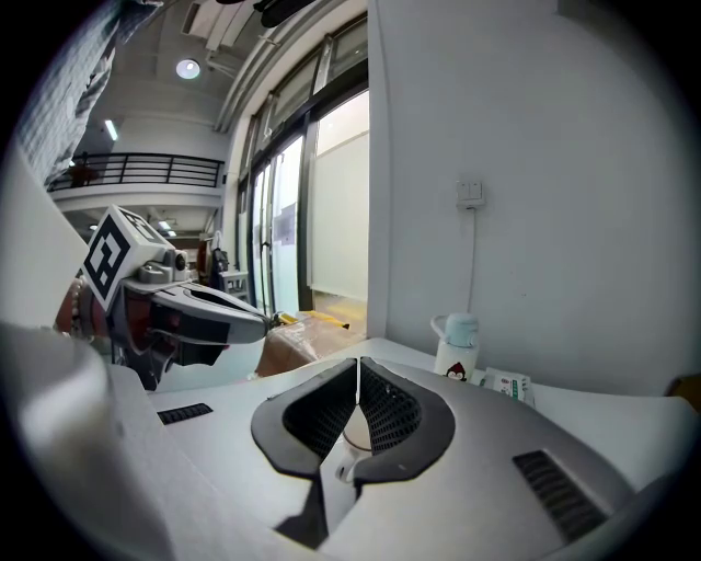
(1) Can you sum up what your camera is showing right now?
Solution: A gripper with dark, textured fingers points over a white table by a pale wall, with a bottle on the table, another gripper device carrying a black-and-white marker cube on the left, and tall windows behind.
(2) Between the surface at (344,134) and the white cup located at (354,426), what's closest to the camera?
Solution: The white cup located at (354,426)
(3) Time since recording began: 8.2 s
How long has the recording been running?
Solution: The recording has been running for 8.2 seconds.
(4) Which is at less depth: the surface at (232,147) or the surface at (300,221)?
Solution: The surface at (300,221)
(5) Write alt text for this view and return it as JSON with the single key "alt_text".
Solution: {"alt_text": "Fisheye view past a gripper's dark fingers to a white table, a wall with a socket, tall windows and a second gripper device with a marker cube."}
